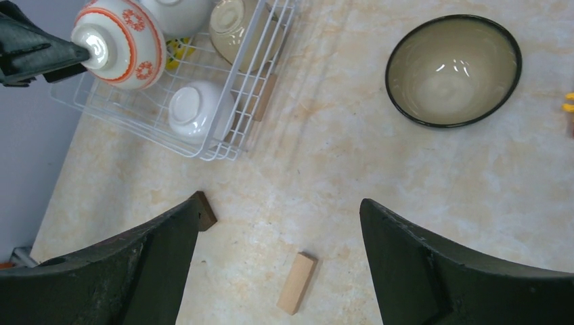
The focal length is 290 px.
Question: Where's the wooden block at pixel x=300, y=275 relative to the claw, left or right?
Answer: It's right for the wooden block at pixel x=300, y=275.

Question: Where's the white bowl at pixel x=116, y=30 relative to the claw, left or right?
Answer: It's left for the white bowl at pixel x=116, y=30.

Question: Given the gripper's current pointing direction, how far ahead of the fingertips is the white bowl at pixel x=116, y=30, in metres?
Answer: The white bowl at pixel x=116, y=30: 0.248 m.

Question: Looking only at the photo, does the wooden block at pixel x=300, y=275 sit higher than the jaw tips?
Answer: No.

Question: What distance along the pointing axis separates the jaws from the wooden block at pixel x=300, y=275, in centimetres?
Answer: 5.2 cm from the fingertips.

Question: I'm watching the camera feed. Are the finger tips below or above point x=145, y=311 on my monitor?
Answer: The finger tips appear above point x=145, y=311 in the image.

